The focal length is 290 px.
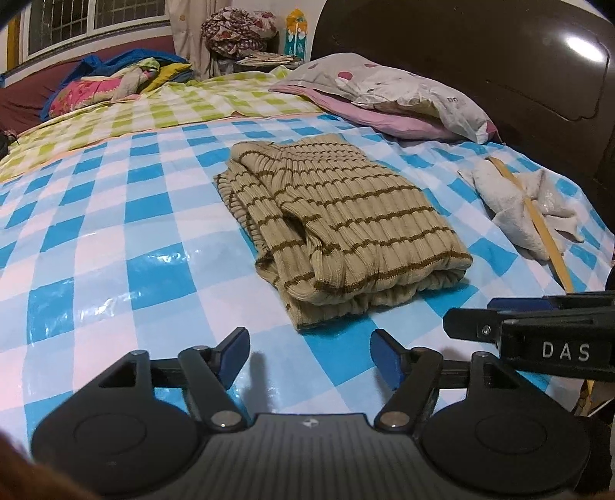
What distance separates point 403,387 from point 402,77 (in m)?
0.809

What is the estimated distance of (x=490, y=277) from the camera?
257mm

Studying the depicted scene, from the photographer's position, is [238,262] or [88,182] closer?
[238,262]

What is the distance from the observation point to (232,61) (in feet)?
4.926

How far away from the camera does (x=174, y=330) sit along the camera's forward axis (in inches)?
7.23

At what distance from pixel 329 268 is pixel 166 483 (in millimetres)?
150

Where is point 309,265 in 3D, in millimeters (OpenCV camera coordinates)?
(0, -1, 197)

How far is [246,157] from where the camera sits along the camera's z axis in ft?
0.886

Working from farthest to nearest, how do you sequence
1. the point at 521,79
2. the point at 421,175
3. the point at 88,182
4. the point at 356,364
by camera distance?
the point at 521,79, the point at 421,175, the point at 88,182, the point at 356,364

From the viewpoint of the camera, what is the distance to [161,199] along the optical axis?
29.7 centimetres

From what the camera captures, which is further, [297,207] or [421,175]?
[421,175]

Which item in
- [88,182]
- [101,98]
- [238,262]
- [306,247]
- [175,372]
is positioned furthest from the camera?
[101,98]

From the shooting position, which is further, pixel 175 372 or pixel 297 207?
pixel 297 207

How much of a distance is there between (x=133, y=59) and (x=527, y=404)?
2141mm

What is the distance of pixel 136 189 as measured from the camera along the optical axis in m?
0.310

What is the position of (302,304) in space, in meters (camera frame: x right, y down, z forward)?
(-0.004, 0.024, 0.187)

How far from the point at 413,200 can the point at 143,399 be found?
25.0 cm

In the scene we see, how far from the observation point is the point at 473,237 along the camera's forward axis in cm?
31.8

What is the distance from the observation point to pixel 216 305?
8.06 inches

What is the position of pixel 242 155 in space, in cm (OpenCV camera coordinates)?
(-7.0, -11.6, 27.8)

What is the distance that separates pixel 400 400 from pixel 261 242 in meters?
0.186

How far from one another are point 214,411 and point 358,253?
6.09 inches

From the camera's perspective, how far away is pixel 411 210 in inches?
9.46
